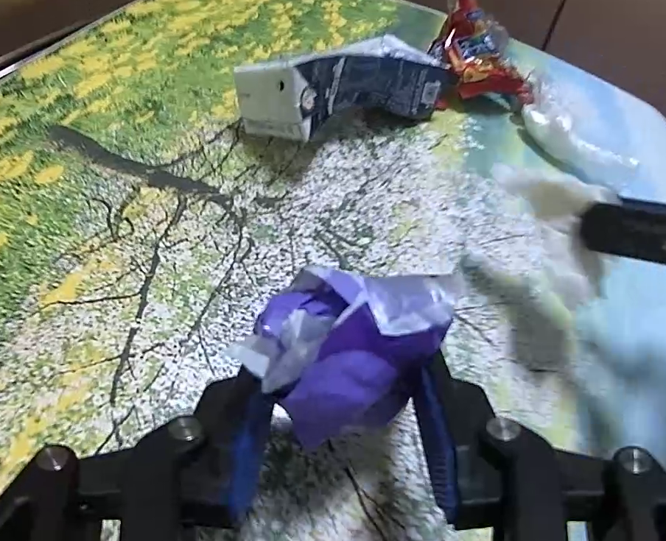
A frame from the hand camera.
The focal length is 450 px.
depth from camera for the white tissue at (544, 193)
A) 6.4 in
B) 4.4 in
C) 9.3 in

A

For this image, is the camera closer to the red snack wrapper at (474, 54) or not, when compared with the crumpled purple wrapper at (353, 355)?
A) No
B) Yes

A

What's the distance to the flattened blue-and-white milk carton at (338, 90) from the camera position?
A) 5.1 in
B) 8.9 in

B

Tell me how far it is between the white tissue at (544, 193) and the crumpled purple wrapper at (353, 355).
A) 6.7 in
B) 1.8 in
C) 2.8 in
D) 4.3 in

D

